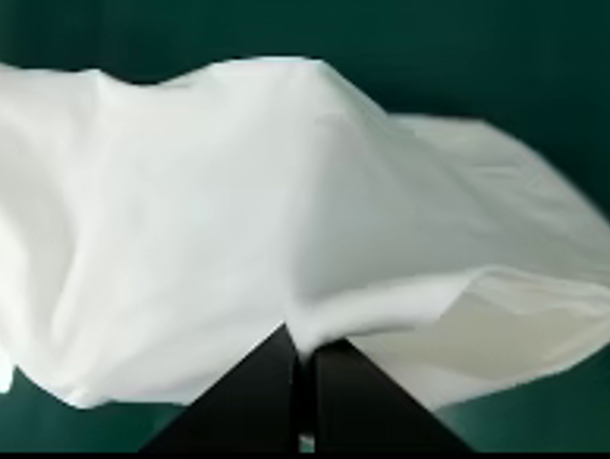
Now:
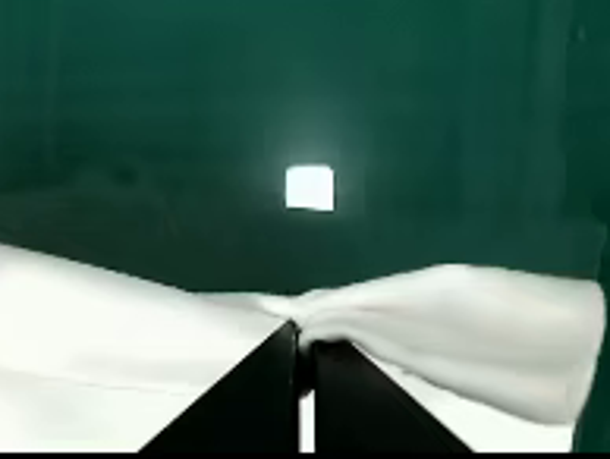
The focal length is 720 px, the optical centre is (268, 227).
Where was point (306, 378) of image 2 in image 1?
on the gripper
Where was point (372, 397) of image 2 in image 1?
on the gripper
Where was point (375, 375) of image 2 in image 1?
on the gripper
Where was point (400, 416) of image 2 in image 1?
on the gripper
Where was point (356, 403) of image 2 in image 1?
on the gripper
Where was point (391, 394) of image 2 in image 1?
on the gripper
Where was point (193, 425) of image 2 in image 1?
on the gripper
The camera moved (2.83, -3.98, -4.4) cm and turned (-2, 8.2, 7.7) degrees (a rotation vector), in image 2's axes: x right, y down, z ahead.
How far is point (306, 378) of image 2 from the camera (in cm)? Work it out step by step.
Same point in image 1: it moves with the camera, so can't triangulate
Estimated depth: about 15.2 cm
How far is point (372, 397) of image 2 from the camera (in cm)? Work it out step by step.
Same point in image 1: it moves with the camera, so can't triangulate
Estimated depth: about 12.1 cm
